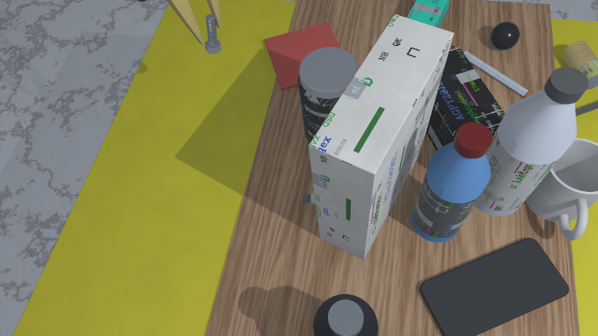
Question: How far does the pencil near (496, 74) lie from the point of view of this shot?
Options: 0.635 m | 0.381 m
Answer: 0.635 m

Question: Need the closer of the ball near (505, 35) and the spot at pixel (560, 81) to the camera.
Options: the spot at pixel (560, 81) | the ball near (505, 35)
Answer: the spot at pixel (560, 81)

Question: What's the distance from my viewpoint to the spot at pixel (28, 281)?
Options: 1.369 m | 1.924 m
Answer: 1.369 m

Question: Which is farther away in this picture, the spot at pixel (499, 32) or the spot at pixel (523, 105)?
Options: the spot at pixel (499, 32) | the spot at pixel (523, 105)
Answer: the spot at pixel (499, 32)

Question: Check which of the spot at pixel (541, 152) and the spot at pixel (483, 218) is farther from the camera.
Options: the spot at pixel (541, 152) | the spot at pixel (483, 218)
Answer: the spot at pixel (483, 218)

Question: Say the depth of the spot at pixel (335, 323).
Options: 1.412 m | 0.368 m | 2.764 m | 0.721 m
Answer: 0.368 m

